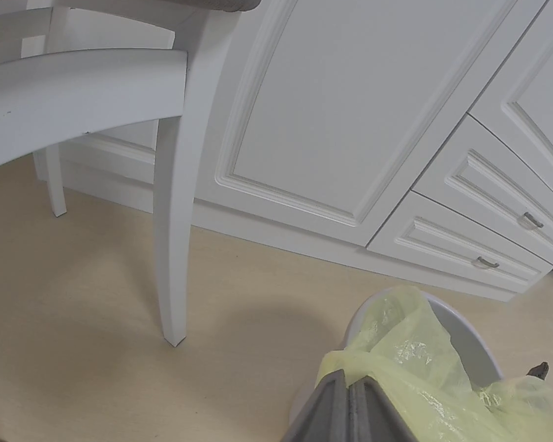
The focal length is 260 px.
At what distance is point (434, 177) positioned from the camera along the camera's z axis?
1.412 feet

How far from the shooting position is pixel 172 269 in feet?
0.844

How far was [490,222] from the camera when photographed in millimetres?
481

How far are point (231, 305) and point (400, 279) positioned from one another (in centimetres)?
47.1

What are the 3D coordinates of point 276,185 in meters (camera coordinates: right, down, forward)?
(-0.001, -0.066, 0.483)

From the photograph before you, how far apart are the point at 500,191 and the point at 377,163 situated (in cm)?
30.9

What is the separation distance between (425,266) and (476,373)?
41.4cm

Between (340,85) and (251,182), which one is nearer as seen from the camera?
(340,85)

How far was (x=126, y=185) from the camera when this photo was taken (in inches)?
19.96

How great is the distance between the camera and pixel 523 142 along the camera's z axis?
346mm

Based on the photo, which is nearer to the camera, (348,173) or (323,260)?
(348,173)

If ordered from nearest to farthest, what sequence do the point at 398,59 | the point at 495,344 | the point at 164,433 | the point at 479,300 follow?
the point at 164,433, the point at 398,59, the point at 495,344, the point at 479,300

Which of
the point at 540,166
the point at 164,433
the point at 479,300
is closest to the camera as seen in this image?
the point at 164,433

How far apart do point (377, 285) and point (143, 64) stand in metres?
0.636

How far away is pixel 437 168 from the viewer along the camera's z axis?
1.371 feet

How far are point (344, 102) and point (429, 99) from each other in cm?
14.1

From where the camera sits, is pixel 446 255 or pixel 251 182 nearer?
pixel 251 182

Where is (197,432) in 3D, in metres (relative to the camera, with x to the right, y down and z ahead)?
(-0.126, 0.277, 0.283)

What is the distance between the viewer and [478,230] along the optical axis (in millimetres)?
501

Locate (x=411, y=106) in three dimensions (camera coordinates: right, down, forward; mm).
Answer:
(207, -192, 358)

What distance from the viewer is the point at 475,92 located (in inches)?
12.49

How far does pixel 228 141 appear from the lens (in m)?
0.436

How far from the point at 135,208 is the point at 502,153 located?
30.34 inches
